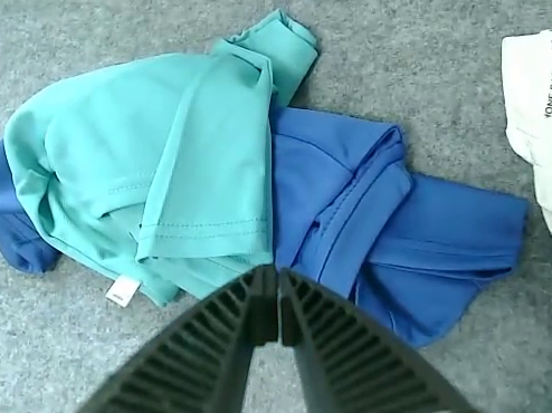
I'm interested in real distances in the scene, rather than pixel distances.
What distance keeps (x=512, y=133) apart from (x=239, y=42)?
17.7 cm

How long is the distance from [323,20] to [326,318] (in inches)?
10.41

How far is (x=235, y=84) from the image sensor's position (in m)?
0.284

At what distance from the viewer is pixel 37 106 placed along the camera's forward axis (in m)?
0.315

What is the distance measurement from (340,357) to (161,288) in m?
0.214

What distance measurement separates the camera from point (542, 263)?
0.786 ft

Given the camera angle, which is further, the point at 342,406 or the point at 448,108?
the point at 448,108

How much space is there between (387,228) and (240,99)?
0.347 ft

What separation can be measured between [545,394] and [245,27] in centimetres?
28.4

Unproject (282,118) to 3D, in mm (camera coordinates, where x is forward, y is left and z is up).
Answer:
(282, -3, 49)

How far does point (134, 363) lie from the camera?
0.096 m

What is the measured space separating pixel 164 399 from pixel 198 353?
13 mm

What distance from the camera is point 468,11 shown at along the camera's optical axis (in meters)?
0.289

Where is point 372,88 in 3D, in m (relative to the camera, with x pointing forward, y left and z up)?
(0.300, -0.058, 0.071)

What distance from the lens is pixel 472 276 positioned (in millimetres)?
237

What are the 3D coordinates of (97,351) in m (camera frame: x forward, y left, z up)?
(0.323, 0.110, -0.090)

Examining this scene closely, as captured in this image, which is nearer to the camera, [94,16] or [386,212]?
[386,212]

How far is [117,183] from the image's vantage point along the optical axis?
28.8 centimetres

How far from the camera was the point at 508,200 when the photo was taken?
0.245 m

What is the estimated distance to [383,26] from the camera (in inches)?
12.15

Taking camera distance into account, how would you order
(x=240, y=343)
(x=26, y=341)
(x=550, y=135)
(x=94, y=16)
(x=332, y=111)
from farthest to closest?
(x=94, y=16), (x=26, y=341), (x=332, y=111), (x=550, y=135), (x=240, y=343)

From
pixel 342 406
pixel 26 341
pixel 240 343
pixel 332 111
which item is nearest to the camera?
pixel 342 406
